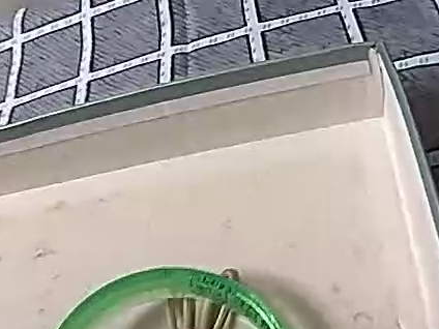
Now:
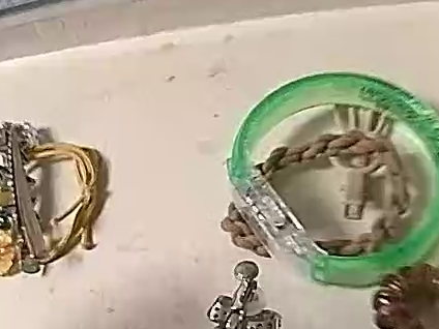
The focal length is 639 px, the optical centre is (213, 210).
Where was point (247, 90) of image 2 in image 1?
[73, 281]
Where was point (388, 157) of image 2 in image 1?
out of view
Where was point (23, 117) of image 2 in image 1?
out of view
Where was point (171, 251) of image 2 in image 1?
out of view
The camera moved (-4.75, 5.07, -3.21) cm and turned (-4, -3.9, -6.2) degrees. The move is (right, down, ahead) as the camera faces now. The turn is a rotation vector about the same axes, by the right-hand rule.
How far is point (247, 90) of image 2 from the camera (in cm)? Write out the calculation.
In image 1: (73, 281)
Lens distortion: small
Without the rotation = (73, 281) rotated by (4, 3.9, 6.2) degrees = (114, 223)
Shift in x = 114 − 247 = -133 px
Pixels from centre = 114 − 213 = -99 px
Depth = (focal length × move right − pixels from centre × move ahead) / shift = (639 × (-4.75) − (-99) × (-3.21)) / (-133) = (-3035.25 − 317.79) / (-133) = -3353.04 / (-133) = 25.2 cm
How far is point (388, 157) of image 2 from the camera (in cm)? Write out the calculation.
In image 1: out of view, so can't triangulate
Estimated depth ≈ 20.3 cm
